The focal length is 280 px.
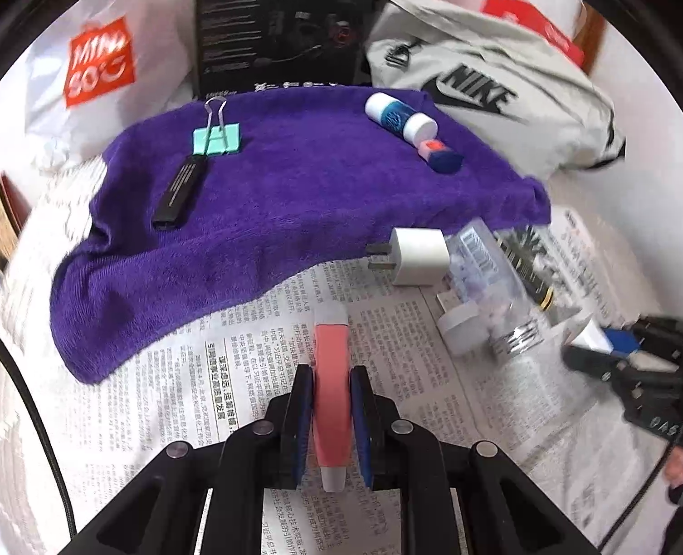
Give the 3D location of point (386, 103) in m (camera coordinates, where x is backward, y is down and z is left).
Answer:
(-0.250, -0.184, -0.048)

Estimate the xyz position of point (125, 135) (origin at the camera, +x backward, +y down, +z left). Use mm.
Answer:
(-177, -142, 199)

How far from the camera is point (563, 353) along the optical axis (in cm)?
14.8

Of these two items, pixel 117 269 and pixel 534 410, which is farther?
pixel 534 410

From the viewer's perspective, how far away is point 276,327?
0.136m

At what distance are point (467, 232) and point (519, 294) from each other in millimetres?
47

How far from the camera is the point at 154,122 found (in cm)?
19.6

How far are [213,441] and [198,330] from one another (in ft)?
0.186

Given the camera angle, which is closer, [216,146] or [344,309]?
[344,309]

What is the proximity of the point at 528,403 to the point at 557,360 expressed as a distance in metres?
0.048

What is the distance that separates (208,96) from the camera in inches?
10.94

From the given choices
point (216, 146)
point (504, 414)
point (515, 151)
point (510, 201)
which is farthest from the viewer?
point (515, 151)

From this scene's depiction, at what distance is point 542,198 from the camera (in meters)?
0.202

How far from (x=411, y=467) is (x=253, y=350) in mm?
94

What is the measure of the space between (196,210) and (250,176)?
0.051m

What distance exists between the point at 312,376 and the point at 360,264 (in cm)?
7.7

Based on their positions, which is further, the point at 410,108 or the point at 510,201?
the point at 410,108

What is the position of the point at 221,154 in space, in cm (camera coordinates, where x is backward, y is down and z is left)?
(-20.9, -10.9, 10.2)

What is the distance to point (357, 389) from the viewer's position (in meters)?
0.100

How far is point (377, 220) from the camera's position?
0.147 meters

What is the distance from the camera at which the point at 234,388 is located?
0.376ft

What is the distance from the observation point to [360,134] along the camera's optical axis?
0.841 feet

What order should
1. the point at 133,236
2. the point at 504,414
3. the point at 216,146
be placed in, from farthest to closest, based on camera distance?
the point at 216,146 → the point at 133,236 → the point at 504,414
